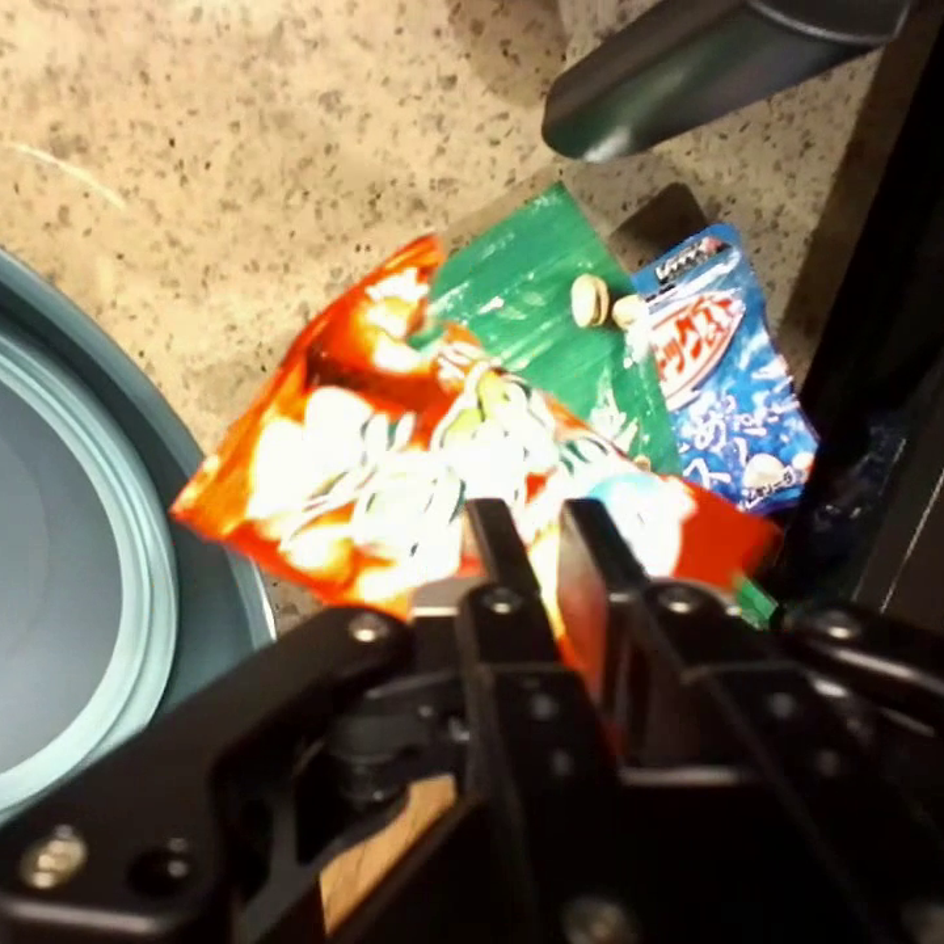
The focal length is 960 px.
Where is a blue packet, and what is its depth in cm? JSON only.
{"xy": [729, 374], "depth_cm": 35.2}
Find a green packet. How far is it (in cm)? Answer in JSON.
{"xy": [529, 308], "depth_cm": 33.1}
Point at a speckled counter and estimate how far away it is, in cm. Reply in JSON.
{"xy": [194, 157], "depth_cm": 32.5}
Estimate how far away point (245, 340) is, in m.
0.346
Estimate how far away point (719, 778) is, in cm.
9.7
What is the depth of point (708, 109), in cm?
23.4
